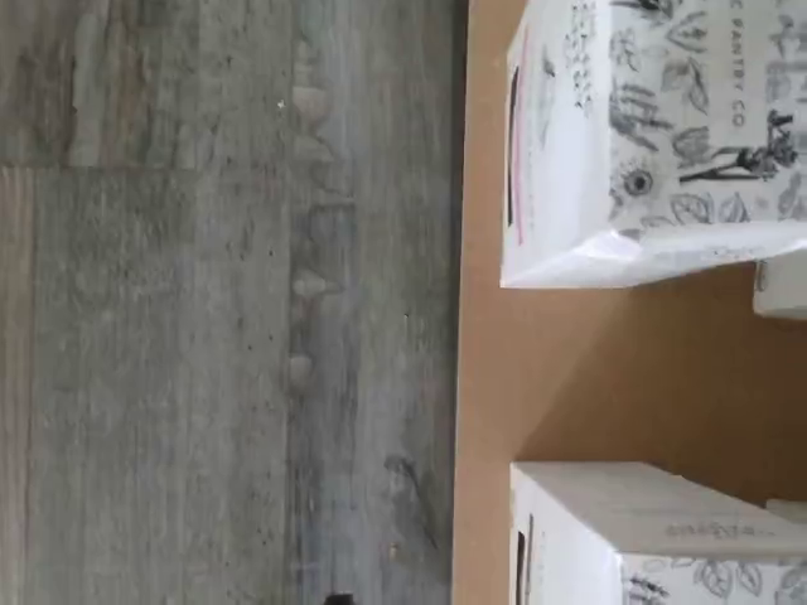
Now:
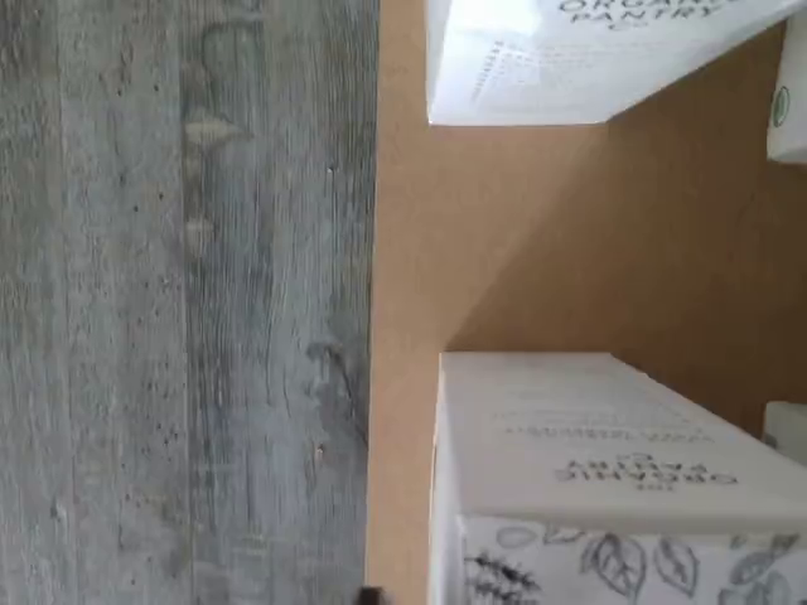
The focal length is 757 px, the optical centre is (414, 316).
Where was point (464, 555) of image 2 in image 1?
[622, 577]
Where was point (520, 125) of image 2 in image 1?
[568, 288]
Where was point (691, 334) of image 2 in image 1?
[705, 447]
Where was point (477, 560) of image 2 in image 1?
[631, 580]
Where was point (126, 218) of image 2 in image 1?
[241, 355]
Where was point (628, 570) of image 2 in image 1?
[721, 581]
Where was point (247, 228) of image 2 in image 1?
[338, 362]
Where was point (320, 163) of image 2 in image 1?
[398, 310]
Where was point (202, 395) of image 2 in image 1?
[296, 502]
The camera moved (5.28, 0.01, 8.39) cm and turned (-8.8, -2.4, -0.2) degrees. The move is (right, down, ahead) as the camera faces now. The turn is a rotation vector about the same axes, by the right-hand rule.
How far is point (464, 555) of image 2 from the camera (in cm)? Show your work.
Match in image 1: (622, 577)
Lens distortion: small
With the camera's turn undone = (622, 577) rotated by (8.8, 2.4, 0.2) degrees = (647, 456)
Parallax in x = 647 − 464 = 183 px
Pixels from centre = 647 − 414 = 233 px
Depth = (focal length × move right − pixels from centre × move ahead) ÷ parallax = (757 × 5.28 − 233 × 8.39) ÷ 183 = (3996.96 − 1954.87) ÷ 183 = 2042.09 ÷ 183 = 11.2 cm
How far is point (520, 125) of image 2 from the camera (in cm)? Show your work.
Match in image 1: (568, 288)
Lens distortion: small
With the camera's turn undone = (568, 288) rotated by (8.8, 2.4, 0.2) degrees = (605, 170)
Parallax in x = 605 − 520 = 85 px
Pixels from centre = 605 − 414 = 191 px
Depth = (focal length × move right − pixels from centre × move ahead) ÷ parallax = (757 × 5.28 − 191 × 8.39) ÷ 85 = (3996.96 − 1602.49) ÷ 85 = 2394.47 ÷ 85 = 28.2 cm
